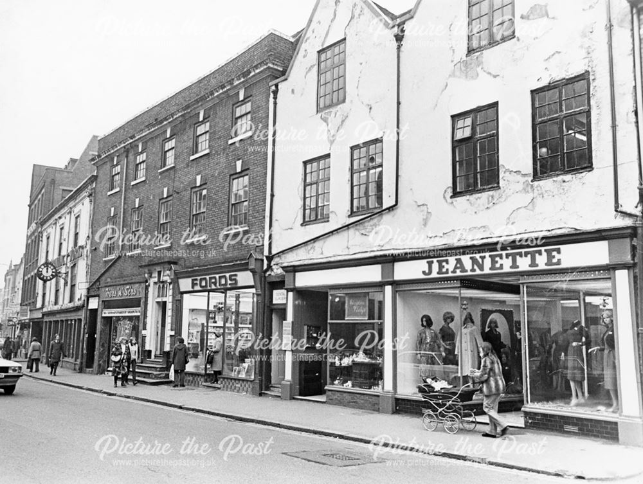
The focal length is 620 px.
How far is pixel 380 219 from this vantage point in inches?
602

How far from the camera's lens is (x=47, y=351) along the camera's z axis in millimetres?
37906

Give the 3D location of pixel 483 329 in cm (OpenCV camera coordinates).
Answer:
(377, 204, 1438)

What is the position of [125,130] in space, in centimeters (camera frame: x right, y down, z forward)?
(-894, -511, 2817)

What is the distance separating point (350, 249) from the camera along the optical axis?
631 inches

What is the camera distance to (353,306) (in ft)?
51.6

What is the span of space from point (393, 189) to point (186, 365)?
35.1 ft

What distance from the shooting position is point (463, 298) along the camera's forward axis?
1386 cm

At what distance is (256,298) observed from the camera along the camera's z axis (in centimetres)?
1862

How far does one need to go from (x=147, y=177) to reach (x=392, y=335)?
15.2 m

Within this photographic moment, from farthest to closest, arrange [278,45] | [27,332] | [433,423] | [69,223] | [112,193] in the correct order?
1. [27,332]
2. [69,223]
3. [112,193]
4. [278,45]
5. [433,423]

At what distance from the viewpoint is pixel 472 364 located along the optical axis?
13.9 meters

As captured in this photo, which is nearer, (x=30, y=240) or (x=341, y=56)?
(x=341, y=56)

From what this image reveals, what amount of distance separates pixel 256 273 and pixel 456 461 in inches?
407

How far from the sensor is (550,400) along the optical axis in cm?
1173

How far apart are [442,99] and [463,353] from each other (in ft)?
19.0

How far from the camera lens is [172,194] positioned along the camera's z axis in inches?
937

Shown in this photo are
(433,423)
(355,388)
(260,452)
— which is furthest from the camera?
(355,388)

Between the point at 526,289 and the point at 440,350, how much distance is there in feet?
9.29

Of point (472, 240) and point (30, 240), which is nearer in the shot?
point (472, 240)

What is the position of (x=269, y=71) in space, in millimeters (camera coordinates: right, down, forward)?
(-1622, -5341, 19344)

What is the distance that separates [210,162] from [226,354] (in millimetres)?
6683

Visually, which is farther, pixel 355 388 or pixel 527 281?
pixel 355 388
